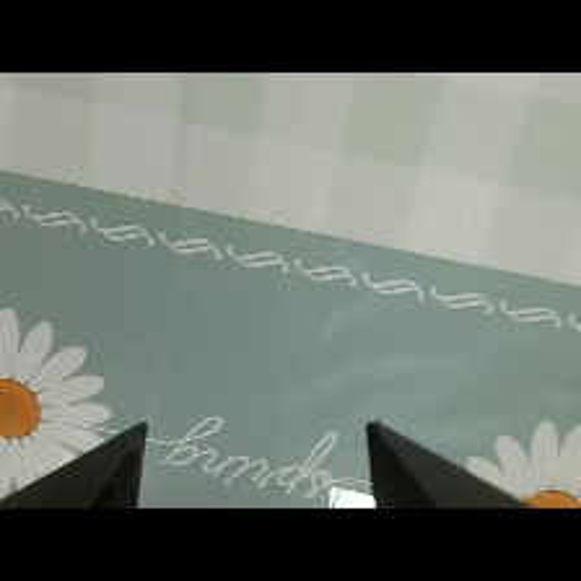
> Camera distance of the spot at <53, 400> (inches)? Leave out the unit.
13.5
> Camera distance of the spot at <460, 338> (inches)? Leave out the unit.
12.5
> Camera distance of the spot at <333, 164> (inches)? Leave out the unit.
11.5
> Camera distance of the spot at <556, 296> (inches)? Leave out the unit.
12.0
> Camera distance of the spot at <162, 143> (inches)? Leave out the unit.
11.6
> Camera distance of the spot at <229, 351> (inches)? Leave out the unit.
12.9
